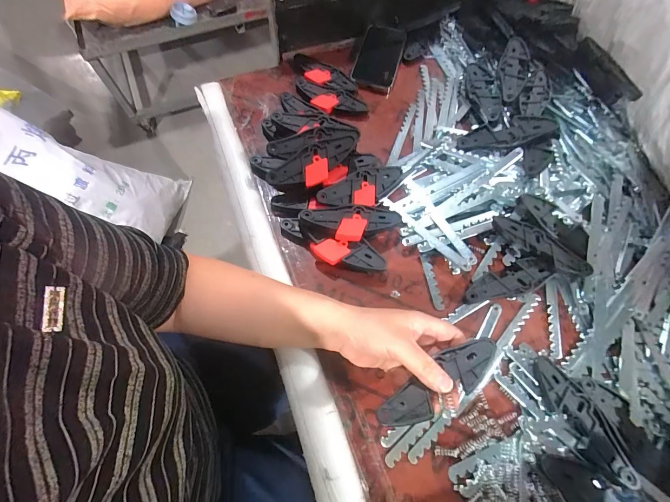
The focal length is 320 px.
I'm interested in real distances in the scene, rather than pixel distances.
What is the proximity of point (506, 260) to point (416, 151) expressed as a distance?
203mm

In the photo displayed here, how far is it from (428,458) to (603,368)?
0.221 meters

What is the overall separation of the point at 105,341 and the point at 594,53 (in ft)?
2.276

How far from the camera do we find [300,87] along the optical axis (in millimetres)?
528

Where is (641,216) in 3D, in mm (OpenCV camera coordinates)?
(420, -47, 442)

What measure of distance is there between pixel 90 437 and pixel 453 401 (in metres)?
0.276

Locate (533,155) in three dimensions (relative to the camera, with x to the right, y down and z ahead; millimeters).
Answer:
(275, -133, 446)

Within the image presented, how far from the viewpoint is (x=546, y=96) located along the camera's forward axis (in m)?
0.492

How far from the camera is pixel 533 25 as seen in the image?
526 mm

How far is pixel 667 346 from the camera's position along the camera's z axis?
37.9cm

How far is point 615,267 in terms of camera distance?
1.347 feet

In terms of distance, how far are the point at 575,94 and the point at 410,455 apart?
1.860ft

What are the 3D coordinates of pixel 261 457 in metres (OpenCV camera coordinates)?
(-0.106, 0.299, 0.468)

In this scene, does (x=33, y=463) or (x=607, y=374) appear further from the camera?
(x=607, y=374)

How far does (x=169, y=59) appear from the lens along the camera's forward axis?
5.296ft

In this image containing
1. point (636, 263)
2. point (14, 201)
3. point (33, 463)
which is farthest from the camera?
point (636, 263)

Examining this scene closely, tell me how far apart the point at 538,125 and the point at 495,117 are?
2.61 inches

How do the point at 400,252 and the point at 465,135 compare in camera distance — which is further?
the point at 465,135

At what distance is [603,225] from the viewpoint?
43.4cm

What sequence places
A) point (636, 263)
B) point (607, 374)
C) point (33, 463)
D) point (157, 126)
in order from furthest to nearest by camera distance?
point (157, 126), point (636, 263), point (607, 374), point (33, 463)

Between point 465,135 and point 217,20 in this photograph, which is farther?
point 217,20

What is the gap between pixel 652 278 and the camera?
407 millimetres

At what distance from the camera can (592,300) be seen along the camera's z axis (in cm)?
39.7
